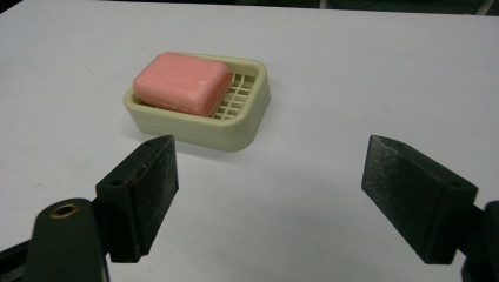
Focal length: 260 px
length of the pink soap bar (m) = 0.079
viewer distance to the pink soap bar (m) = 0.213
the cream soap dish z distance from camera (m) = 0.209
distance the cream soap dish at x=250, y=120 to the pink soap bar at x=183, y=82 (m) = 0.064
